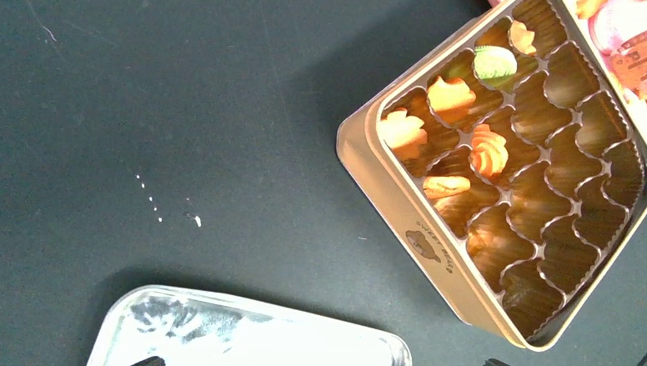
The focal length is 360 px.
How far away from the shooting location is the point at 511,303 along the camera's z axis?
0.24 metres

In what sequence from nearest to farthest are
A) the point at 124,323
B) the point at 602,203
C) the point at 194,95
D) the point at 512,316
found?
the point at 124,323 → the point at 194,95 → the point at 512,316 → the point at 602,203

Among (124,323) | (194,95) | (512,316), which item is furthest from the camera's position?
(512,316)

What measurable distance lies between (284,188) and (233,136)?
0.04m

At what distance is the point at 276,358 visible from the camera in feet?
0.70

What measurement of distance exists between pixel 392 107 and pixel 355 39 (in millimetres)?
70

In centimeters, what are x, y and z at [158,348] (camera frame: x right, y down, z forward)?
(-8.8, 8.9, 19.4)

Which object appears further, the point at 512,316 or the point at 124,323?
the point at 512,316

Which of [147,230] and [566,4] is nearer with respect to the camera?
[147,230]

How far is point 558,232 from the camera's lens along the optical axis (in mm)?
246

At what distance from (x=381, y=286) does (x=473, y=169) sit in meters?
0.10

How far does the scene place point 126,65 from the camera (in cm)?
20.2

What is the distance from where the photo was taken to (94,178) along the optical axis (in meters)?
0.19

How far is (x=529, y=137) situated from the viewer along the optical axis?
0.25m

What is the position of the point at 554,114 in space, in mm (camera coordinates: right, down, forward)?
(158, -47, 245)

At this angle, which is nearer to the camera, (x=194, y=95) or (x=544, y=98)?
(x=194, y=95)

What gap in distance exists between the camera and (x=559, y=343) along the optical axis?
0.962ft

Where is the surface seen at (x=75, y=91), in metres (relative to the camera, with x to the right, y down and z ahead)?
(-0.133, -0.049, 0.193)

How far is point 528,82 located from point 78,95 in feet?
0.89

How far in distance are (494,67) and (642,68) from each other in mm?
207

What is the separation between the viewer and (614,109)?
255 mm

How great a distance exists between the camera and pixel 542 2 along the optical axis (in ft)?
0.80

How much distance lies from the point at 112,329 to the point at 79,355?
0.02 meters
